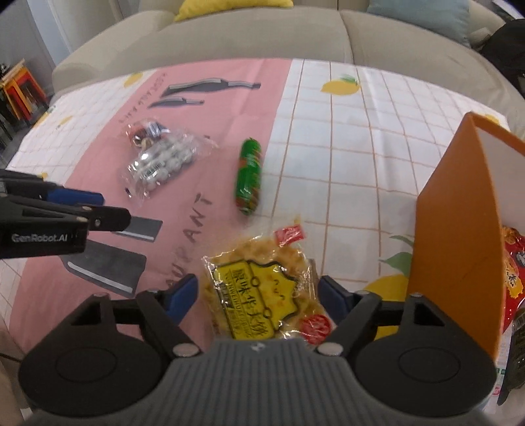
### So to get the orange box near (456,248) to the green sausage, are we moving it closer to the camera or farther from the camera?
farther

### To get to the orange box near (456,248), must the yellow snack packet move right or left in the picture?
right

### I need the green sausage at the orange box near (456,248). Do I move it left or right in the picture?
right

### To get to the green sausage, which way along the depth axis does the yellow snack packet move, closer to the camera or farther from it?
farther

### To bring the yellow snack packet over to the green sausage, does the robot need to move it down or up in the image?
up

